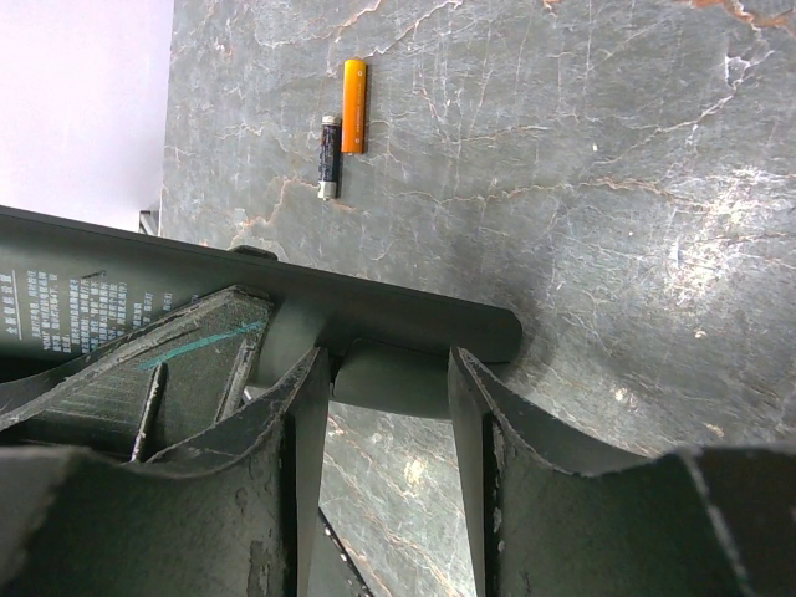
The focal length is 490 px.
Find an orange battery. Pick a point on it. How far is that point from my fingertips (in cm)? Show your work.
Where the fingertips would meet: pixel (388, 359), depth ≈ 14.9 cm
Orange battery: pixel (355, 77), depth ≈ 22.9 cm
Ahead = object depth - fingertip depth = 22.9 - 14.9 = 8.0 cm
Right of the fingertips ≈ -1.7 cm
Down from the fingertips ≈ -12.3 cm
Straight-line distance = √(ahead² + right² + down²) = √(8.0² + (-1.7)² + (-12.3)²) = 14.8 cm
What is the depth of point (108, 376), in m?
0.13
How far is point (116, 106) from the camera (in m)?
0.51
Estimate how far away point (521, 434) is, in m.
0.08
